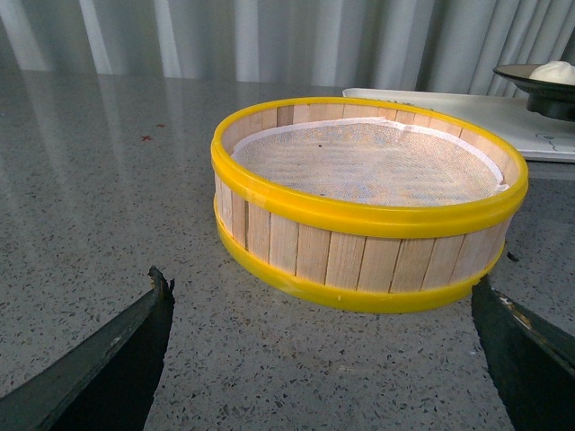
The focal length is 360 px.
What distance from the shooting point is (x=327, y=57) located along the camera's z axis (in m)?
0.70

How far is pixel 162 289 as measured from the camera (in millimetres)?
92

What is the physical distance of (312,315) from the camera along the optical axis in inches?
7.99

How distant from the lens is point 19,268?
0.729ft

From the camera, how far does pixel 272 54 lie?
70.6cm

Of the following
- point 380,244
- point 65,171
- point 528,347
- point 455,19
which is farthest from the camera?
point 455,19

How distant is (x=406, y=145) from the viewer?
0.34m

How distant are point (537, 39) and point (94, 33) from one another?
0.82m

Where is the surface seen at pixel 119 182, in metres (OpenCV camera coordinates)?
(-0.152, -0.035, 0.324)

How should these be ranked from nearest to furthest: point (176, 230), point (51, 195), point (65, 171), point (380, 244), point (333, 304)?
point (380, 244) < point (333, 304) < point (176, 230) < point (51, 195) < point (65, 171)

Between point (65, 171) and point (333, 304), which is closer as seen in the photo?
point (333, 304)

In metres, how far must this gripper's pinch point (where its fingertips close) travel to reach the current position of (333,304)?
0.11

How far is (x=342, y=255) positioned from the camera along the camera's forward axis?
0.19 m

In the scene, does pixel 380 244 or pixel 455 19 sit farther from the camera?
pixel 455 19

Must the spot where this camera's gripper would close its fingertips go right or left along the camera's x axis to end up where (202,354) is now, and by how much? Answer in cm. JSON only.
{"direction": "left", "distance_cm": 5.1}

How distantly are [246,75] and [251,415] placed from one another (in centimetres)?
68.1

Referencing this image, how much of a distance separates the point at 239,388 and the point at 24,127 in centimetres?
44.9

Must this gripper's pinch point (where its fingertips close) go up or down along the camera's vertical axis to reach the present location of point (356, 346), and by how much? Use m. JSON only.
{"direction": "down", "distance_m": 0.044}

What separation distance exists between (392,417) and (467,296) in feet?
0.33

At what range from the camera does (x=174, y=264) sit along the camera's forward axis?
0.764ft

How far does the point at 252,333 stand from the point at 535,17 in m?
0.76

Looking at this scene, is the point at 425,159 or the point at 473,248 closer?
the point at 473,248

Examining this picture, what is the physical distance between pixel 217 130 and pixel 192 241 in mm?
83

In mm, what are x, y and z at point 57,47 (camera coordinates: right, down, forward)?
(-460, -347, 709)

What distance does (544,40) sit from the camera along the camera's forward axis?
65.3 cm

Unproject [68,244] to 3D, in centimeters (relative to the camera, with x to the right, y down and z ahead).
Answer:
(-15.0, 1.6, 24.4)

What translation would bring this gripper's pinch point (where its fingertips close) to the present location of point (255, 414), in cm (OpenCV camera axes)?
(-2.2, 6.1, 5.1)
